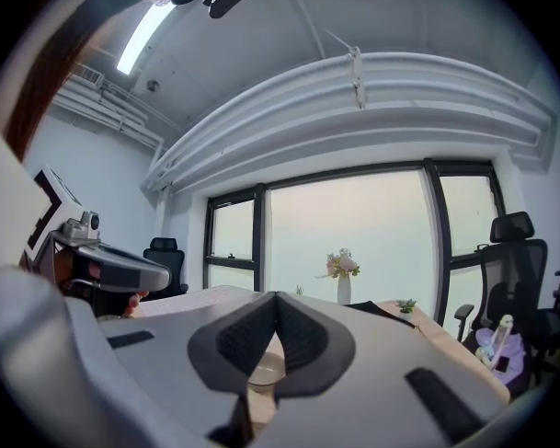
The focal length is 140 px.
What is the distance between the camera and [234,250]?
1662mm

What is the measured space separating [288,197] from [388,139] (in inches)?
40.92

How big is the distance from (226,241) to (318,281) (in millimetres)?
1228

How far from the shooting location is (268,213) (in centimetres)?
151.5

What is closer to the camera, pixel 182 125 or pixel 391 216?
pixel 391 216

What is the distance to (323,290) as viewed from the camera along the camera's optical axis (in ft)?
3.790

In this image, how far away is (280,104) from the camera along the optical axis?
2.572 ft

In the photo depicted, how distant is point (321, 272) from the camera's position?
119.2 centimetres

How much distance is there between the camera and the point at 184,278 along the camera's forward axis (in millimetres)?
1529

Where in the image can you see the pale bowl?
(264, 368)

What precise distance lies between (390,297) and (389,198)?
843mm

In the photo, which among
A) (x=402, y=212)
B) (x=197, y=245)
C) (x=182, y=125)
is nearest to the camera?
(x=402, y=212)

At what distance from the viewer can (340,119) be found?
2.864 feet

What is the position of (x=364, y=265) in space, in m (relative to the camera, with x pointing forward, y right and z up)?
(1.038, 0.711, -0.348)

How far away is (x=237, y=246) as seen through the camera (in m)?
1.648

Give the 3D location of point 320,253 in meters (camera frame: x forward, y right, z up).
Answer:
(1.225, 0.370, -0.269)

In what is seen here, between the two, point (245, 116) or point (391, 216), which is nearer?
point (245, 116)

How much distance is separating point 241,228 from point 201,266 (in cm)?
83.3
